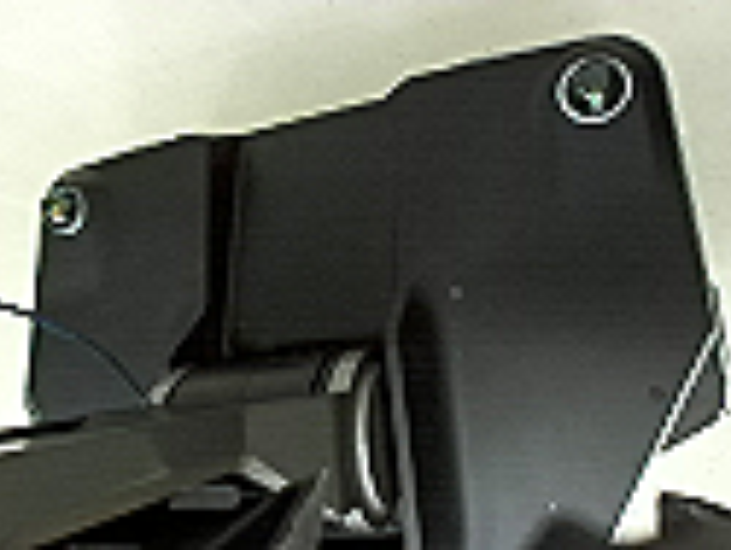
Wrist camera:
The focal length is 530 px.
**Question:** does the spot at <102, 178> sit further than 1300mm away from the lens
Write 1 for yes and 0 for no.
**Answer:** 0

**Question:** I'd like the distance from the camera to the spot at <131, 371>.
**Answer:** Approximately 528mm

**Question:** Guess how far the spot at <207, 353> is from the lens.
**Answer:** Approximately 507mm

